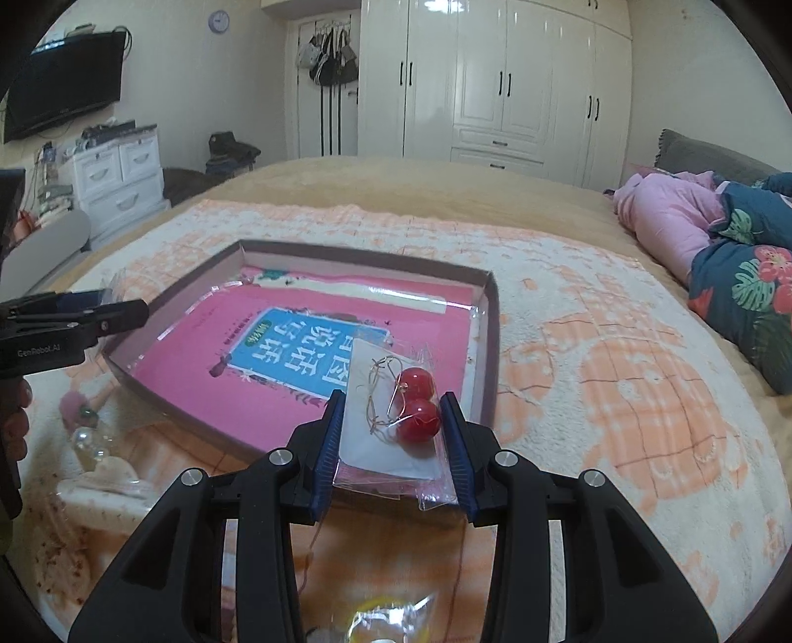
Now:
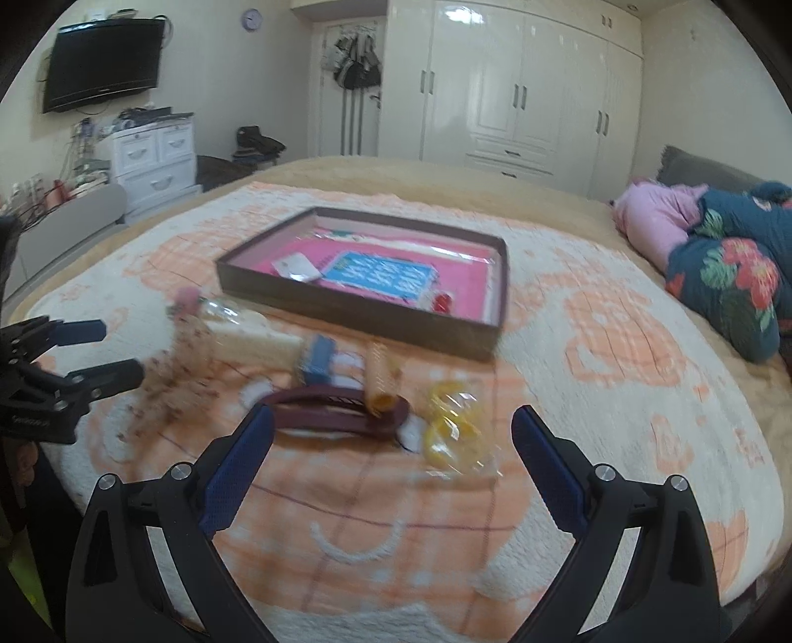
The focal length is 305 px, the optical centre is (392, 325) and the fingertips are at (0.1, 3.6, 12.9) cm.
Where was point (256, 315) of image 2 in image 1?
[120, 458]
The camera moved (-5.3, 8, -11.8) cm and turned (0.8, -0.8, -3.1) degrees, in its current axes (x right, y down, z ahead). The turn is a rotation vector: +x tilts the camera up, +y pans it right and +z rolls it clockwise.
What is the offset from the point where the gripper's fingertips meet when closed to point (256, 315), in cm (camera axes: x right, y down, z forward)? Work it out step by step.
In image 1: (120, 458)
Lens distortion: too large to triangulate
Depth by eye ≈ 23.2 cm
Right of the camera ≈ -11.2 cm
Down from the camera ≈ -0.8 cm
Offset = (right, down, depth) - fingertips = (-11.2, -0.8, 23.2) - (0.1, 3.6, 12.9) = (-11.3, -4.4, 10.3) cm
Would closing now pinch that exact spot? no
